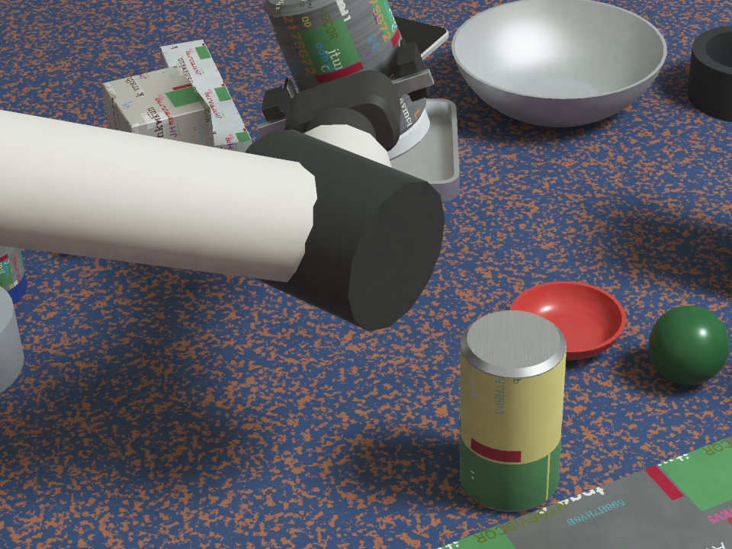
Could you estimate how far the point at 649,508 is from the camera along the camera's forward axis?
0.98 meters

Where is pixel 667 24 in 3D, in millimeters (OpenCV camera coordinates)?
(303, -252, 1564)

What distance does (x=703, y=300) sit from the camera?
1.20 meters

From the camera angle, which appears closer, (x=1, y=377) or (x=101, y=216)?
(x=101, y=216)

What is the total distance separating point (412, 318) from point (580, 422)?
0.552 ft

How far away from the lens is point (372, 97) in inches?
41.35

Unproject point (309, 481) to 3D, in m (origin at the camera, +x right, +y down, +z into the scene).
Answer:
(-0.038, 0.139, 1.048)

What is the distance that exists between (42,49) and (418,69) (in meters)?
0.60

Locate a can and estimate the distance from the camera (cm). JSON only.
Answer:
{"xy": [511, 409], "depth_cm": 96.1}

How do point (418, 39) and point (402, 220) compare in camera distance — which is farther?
point (418, 39)

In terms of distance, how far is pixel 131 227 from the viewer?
33.62 inches

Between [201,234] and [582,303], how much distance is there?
0.40 m

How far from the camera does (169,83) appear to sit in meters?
1.23

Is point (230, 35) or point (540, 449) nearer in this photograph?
point (540, 449)

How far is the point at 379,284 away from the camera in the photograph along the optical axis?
0.93 metres

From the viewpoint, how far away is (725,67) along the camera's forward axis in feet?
4.56

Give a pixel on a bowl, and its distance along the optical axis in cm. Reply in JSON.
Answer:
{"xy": [576, 315], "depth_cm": 117.7}

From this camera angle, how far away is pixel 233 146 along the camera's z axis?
1.33 meters

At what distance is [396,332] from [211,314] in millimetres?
145
